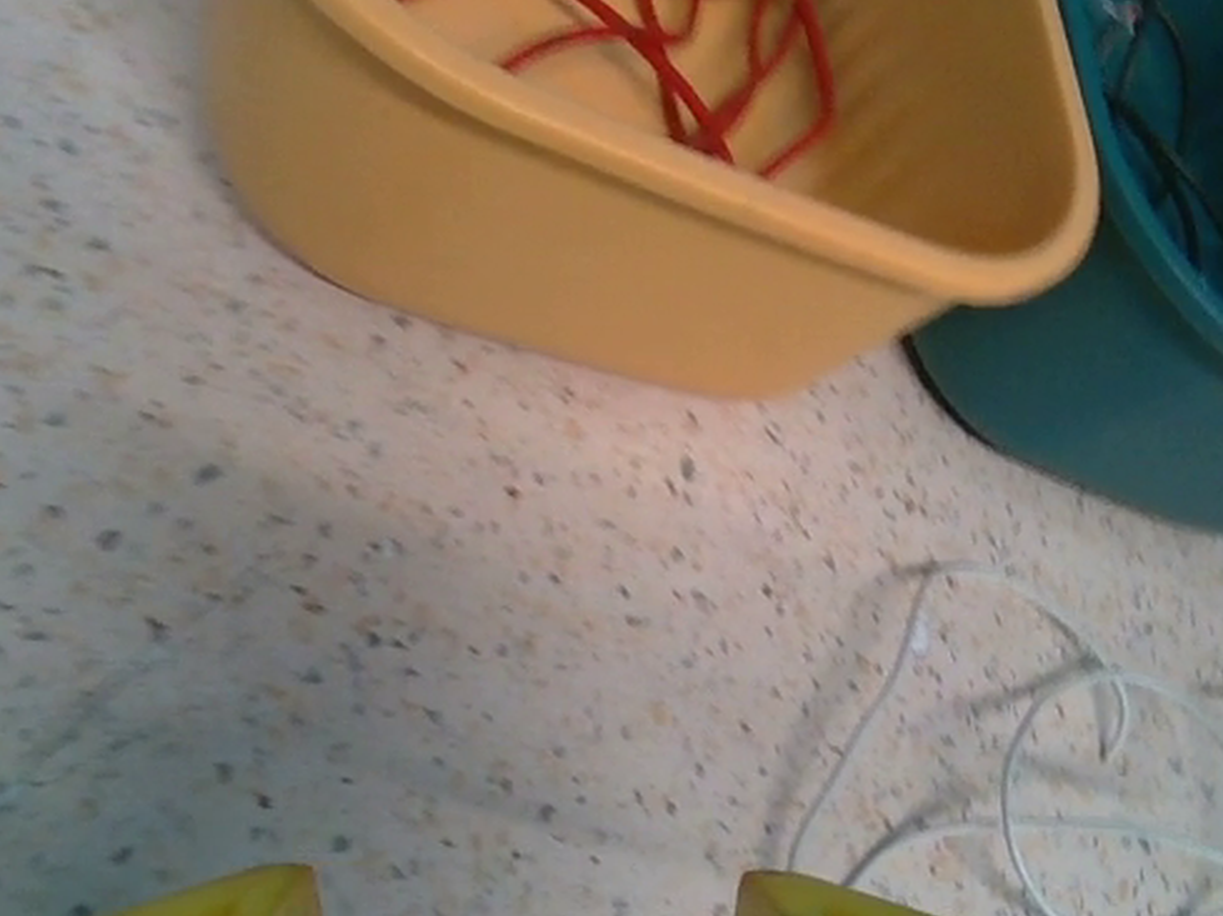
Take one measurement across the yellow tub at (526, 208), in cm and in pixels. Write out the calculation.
Actual span: about 15.2 cm
Edge pixels: (233, 180), (1094, 180)
Span in the image = 1094 - 233 = 861 px
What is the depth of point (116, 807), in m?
0.133
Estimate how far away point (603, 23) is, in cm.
22.9
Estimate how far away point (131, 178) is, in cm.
16.8
